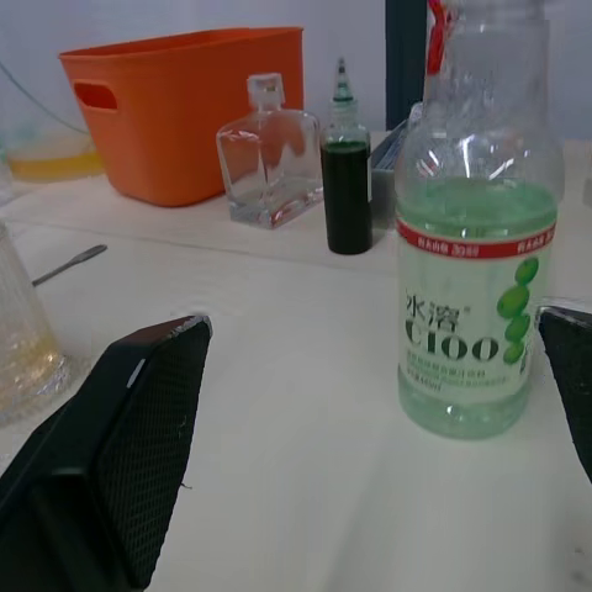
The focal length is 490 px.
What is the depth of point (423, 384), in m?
0.217
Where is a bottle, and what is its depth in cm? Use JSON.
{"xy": [480, 165], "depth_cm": 16.5}
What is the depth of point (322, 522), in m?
0.191
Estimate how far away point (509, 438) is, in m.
0.220
